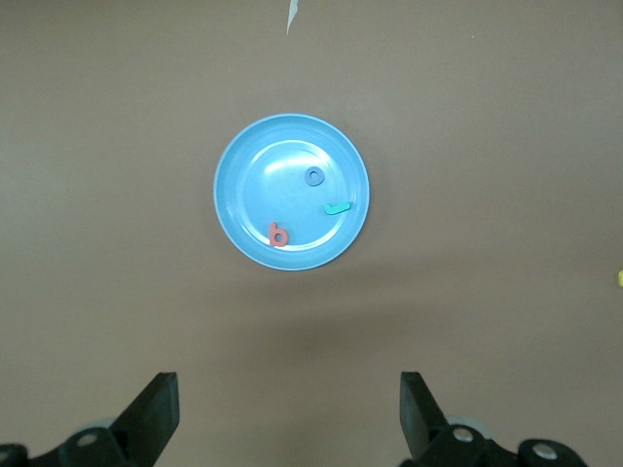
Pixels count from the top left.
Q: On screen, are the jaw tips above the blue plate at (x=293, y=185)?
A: No.
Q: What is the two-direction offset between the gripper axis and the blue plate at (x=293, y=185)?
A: Shift 18 mm left and 101 mm up.
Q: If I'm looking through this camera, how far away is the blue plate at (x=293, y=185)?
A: About 496 mm from the camera.
